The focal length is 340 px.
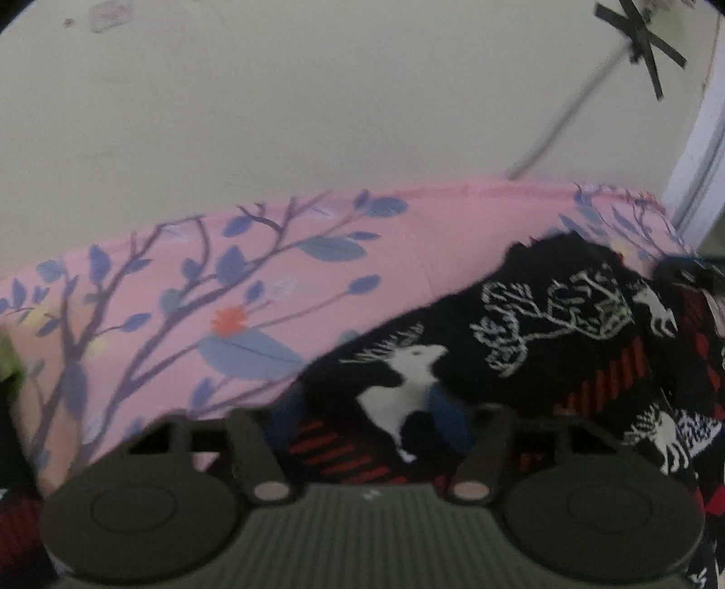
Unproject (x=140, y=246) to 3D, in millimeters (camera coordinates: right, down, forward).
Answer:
(-220, -61, 265)

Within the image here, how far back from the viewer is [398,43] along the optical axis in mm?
203

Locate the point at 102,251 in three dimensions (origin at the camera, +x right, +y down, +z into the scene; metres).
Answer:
(-0.270, -0.059, 0.256)

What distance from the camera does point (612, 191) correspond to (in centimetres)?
35.3

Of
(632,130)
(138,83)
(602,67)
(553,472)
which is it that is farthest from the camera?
(632,130)

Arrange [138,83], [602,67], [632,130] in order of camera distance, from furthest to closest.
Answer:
[632,130] → [602,67] → [138,83]

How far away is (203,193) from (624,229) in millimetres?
481

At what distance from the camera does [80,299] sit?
223 millimetres

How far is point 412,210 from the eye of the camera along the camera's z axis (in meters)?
0.313

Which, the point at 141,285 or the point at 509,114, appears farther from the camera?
the point at 509,114

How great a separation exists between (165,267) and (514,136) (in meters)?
0.357

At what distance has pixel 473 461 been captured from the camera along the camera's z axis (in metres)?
0.067

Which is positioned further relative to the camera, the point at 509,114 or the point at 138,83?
the point at 509,114

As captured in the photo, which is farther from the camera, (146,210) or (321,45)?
(146,210)

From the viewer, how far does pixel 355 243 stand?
27.8 centimetres

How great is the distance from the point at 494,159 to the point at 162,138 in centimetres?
31.7

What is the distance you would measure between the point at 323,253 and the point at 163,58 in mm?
213

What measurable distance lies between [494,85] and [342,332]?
258 mm

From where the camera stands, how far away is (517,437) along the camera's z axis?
0.076 metres

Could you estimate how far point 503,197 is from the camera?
0.332 meters

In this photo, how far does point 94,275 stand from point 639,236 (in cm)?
62.7

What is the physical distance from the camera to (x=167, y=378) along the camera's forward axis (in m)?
0.181

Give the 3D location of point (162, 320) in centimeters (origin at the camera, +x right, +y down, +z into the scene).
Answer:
(-15.2, 0.7, 21.3)
